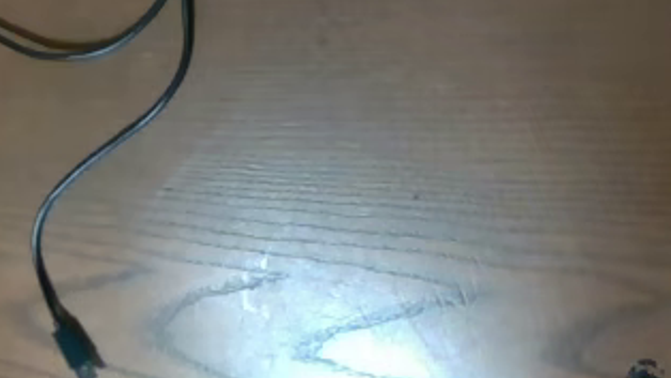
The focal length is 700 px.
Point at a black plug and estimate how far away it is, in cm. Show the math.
Position in the image: (71, 336)
Edges: (55, 314), (95, 377)
Span in the image = √((95 - 55)² + (377 - 314)²) = 75 px
True span ≈ 4.8 cm
Distance from the camera = focal length · true span / span in the image = 700 · 4.8 / 75 = 44.8 cm
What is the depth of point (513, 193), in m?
0.35
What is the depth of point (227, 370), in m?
0.42
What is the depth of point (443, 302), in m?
0.38
